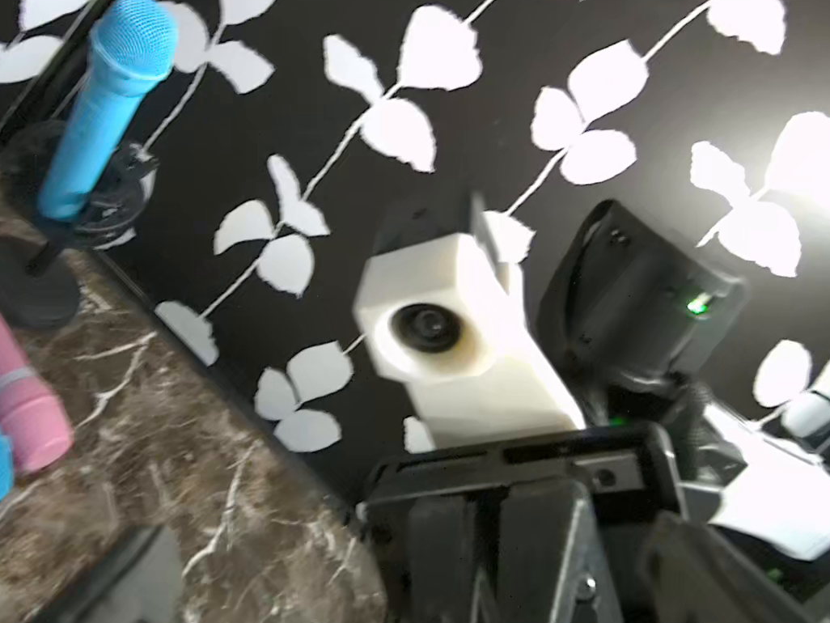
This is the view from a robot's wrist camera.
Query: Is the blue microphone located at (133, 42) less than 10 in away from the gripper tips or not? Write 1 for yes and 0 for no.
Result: 0
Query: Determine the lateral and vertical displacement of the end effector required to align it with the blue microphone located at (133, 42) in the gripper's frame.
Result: left 7.1 in; up 1.4 in
